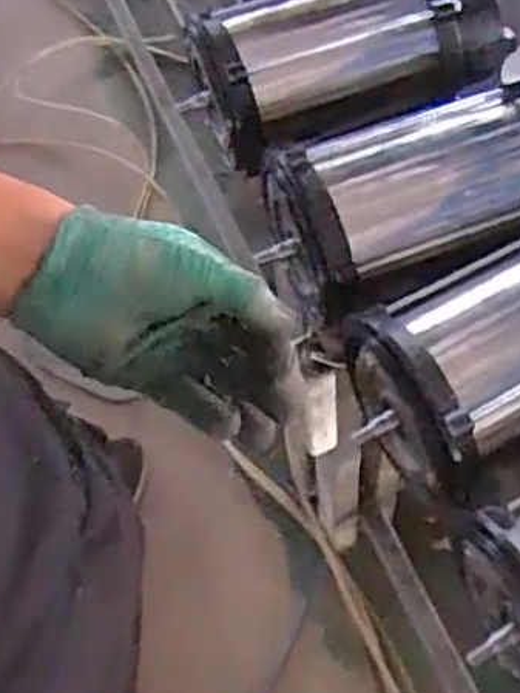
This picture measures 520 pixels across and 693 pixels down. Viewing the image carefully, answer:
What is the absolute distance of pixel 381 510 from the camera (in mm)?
1264

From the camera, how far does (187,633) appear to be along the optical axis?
1423 mm

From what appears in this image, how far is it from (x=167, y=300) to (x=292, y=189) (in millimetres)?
173

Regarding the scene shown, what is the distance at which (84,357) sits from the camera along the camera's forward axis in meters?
0.478

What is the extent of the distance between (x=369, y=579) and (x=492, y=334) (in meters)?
0.877

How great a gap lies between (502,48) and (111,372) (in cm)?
44.6

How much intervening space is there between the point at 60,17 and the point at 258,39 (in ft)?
5.603

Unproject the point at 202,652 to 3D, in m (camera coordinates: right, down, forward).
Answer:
(-0.079, 0.450, 1.408)

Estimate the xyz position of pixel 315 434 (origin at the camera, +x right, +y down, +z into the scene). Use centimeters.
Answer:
(5.9, 8.7, 91.8)

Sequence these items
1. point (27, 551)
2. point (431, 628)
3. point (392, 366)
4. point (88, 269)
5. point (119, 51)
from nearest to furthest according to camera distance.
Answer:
point (27, 551)
point (88, 269)
point (392, 366)
point (431, 628)
point (119, 51)

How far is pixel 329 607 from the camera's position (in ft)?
4.518

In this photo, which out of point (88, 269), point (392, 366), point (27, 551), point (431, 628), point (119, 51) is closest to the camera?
point (27, 551)

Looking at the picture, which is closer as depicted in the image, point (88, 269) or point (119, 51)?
point (88, 269)

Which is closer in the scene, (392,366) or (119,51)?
(392,366)

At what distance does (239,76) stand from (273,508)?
90.3cm

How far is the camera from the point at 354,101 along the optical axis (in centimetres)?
69.6

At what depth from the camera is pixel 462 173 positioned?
2.073 feet

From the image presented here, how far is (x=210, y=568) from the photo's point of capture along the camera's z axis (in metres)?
1.453

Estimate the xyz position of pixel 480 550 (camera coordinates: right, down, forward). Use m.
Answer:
(0.126, 0.113, 0.503)

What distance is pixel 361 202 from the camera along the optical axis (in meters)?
0.619

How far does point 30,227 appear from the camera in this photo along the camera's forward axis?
45.7cm

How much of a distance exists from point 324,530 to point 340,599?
10.6cm
